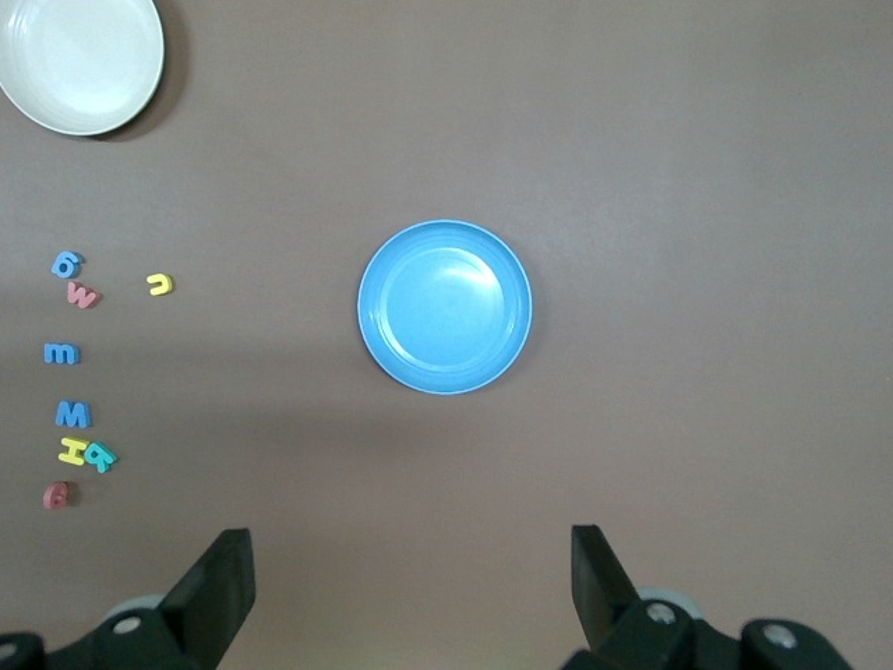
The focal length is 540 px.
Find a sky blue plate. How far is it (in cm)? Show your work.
Position in the image: (447, 306)
Edges: (356, 307), (532, 307)
Size in the image = 532 - 356 = 176 px
Actual size ~ 19.9 cm
Distance = focal length * actual size / size in the image = 540 * 19.9 / 176 = 61.1 cm
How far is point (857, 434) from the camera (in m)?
0.63
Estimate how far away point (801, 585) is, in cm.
65.2
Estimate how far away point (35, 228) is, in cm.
64.0
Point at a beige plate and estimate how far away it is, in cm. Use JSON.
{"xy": [80, 57], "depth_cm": 61.6}
